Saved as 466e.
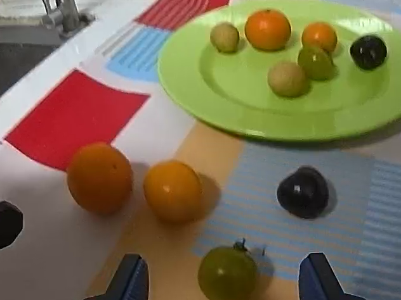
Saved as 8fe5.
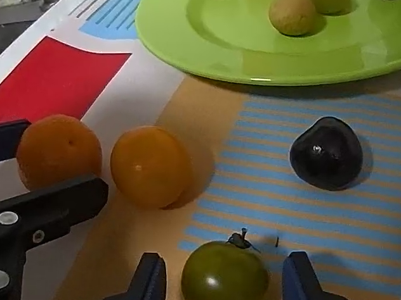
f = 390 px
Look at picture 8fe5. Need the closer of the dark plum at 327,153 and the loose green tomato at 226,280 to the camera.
the loose green tomato
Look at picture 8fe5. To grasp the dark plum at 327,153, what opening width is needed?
about 1.0 in
